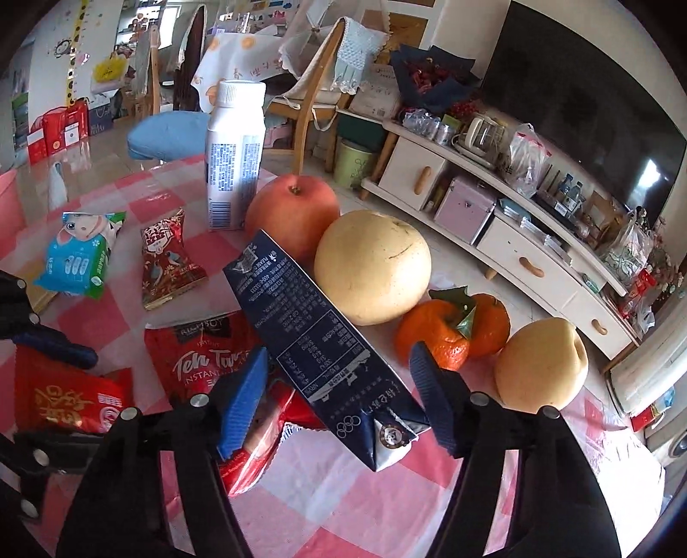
Q: Of the navy drink carton @ (318, 339) and the spot at pixel (223, 304), which has the smaller depth?
A: That would be the navy drink carton @ (318, 339).
Q: Guess how far the pale pear @ (374, 268) is from the lens.
A: I'd estimate 14.9 centimeters.
Q: What's the camera depth reading for the spot at pixel (299, 153)?
A: Maybe 117.9 centimeters.
